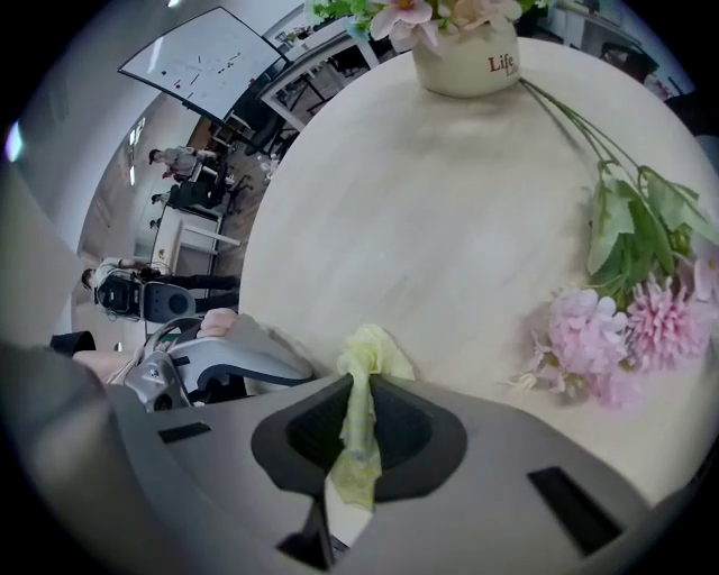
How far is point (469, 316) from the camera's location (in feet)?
0.332

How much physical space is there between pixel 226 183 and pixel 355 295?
3.326 m

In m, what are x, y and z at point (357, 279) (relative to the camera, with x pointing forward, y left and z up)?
(0.145, 0.003, 0.011)

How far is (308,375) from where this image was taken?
5.07 inches

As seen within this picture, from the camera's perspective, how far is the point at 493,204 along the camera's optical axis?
3.84 inches

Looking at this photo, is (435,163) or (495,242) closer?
(495,242)

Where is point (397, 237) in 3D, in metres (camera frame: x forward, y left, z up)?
(0.132, -0.028, 0.044)

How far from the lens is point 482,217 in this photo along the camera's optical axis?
102 mm

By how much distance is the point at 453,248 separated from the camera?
11.0 cm

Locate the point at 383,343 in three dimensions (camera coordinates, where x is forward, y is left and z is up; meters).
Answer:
(0.123, -0.016, -0.038)

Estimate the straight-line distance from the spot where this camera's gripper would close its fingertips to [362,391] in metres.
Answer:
0.015

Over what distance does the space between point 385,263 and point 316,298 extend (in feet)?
0.257

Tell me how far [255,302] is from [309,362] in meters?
0.133

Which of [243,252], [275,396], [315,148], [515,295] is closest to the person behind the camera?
[275,396]

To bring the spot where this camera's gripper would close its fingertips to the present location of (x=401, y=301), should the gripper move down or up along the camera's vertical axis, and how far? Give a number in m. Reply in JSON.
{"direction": "up", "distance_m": 0.045}

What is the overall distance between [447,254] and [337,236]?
0.103 m

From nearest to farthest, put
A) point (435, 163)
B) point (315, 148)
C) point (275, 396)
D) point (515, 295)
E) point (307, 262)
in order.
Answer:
point (275, 396) < point (515, 295) < point (435, 163) < point (307, 262) < point (315, 148)

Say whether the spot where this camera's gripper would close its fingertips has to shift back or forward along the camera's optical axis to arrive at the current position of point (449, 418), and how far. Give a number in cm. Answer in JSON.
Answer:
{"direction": "back", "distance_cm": 5.6}

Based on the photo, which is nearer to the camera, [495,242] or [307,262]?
[495,242]

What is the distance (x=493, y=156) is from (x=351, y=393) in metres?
0.210

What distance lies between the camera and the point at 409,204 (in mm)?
130

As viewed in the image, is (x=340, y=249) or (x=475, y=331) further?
(x=340, y=249)

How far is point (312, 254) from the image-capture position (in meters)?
0.176

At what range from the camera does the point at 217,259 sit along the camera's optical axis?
2.318 m

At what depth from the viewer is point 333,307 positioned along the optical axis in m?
0.155

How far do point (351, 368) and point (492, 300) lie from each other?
0.341ft

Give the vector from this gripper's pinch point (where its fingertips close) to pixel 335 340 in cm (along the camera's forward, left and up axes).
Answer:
(4.2, 1.7, 0.8)
